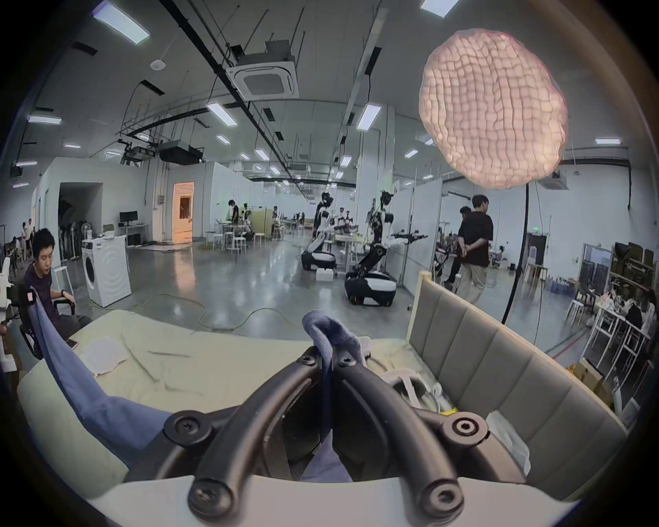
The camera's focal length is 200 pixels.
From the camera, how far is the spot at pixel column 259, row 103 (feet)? 14.6
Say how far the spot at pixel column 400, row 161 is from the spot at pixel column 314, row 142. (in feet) 10.7
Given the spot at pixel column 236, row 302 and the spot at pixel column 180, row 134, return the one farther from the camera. spot at pixel column 180, row 134
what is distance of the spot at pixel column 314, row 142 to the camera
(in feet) 21.2
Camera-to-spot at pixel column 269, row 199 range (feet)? 22.0
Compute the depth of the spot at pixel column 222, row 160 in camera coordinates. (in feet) 20.3
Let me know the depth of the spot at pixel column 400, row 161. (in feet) 19.4
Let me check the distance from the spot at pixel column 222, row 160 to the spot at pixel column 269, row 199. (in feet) 8.6
